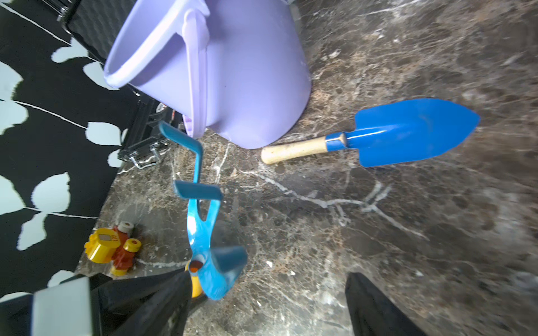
> If the gripper must avoid moving toward the yellow-and-red toy vehicle at pixel (113, 250), should it shift left or right in the camera image?
right
> If objects were handed over in order from the top of the image to the bottom, which of the blue trowel at pixel (408, 131) or the yellow-and-red toy vehicle at pixel (113, 250) would be handed over last?
the yellow-and-red toy vehicle
> As the camera sees it, on which side, right or left, is the blue trowel at pixel (408, 131) free to be touched without a sideways swipe also catching the yellow-and-red toy vehicle at pixel (113, 250)?
right
> Ranking the objects by how close they appear to the image's bottom edge, closest first, does the blue trowel at pixel (408, 131) rank above the yellow-and-red toy vehicle at pixel (113, 250)?
no
> If grasping right here misses the blue trowel at pixel (408, 131), should the retry be further to the right or left in the camera view?
right
